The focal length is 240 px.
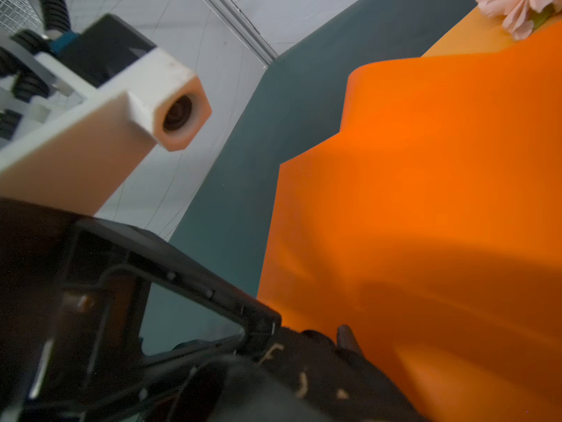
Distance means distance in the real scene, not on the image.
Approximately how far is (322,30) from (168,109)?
47.7 cm

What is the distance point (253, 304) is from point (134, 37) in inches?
4.11

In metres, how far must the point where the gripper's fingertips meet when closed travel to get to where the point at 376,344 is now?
0.051

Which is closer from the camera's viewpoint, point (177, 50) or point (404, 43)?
point (404, 43)

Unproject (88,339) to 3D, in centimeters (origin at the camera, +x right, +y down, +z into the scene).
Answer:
(-5.4, 3.4, 7.4)

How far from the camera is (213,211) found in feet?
1.350

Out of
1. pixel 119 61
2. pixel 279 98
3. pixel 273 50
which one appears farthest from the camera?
pixel 273 50

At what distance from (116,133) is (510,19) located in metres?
0.218

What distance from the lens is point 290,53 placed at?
0.530 m

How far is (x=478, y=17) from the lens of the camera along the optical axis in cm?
16.5

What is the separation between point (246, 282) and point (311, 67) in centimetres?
34.0

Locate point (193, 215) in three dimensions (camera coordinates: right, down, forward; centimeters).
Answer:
(-16.6, 0.7, 47.9)

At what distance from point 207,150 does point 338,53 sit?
1.210ft

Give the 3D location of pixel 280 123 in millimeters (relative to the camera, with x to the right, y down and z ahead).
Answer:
(2, -127, 368)

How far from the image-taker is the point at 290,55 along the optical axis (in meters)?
0.522

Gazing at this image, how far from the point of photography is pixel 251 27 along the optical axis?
0.567m

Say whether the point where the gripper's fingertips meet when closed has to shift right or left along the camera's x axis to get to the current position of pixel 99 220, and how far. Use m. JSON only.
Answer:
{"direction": "left", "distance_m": 0.066}

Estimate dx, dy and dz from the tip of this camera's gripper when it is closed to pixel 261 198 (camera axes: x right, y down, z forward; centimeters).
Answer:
(-3.2, -6.4, 20.9)

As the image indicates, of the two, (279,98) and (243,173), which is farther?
(279,98)

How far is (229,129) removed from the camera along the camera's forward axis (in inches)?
23.68

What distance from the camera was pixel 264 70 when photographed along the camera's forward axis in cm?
62.1

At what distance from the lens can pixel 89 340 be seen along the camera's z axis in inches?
2.92

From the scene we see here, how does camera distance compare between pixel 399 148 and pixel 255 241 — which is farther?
pixel 255 241

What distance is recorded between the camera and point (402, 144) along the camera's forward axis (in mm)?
126

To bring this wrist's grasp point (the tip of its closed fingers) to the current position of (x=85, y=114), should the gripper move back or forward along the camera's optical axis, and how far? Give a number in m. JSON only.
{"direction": "back", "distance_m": 0.024}

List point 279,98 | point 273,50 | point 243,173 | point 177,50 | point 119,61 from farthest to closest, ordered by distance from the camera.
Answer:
point 273,50 → point 177,50 → point 279,98 → point 243,173 → point 119,61
